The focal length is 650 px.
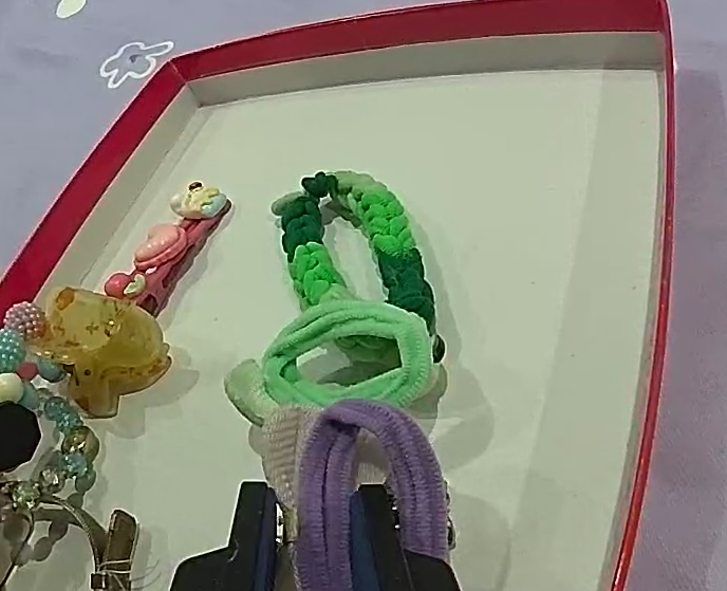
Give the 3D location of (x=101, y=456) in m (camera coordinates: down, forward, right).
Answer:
(0.049, 0.182, -0.079)

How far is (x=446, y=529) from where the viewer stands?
0.378 feet

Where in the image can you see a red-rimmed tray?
(424,17)

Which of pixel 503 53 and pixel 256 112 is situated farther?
pixel 256 112

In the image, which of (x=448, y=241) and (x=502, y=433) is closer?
(x=502, y=433)

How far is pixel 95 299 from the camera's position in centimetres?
19.0

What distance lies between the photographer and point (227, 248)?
0.721 ft

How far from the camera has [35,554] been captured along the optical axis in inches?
6.53

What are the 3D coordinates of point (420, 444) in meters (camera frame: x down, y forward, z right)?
(0.028, 0.122, 0.011)

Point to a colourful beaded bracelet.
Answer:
(17, 376)

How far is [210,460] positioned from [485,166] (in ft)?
0.392

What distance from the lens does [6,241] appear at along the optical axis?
274 mm

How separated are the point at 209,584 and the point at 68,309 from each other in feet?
0.433

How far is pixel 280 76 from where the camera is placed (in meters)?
0.264

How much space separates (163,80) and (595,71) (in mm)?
185

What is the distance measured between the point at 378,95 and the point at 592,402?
0.485 ft

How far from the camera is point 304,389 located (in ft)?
0.492

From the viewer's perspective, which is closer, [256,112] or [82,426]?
[82,426]

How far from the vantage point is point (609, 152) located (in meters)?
0.183

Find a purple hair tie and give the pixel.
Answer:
(381, 466)
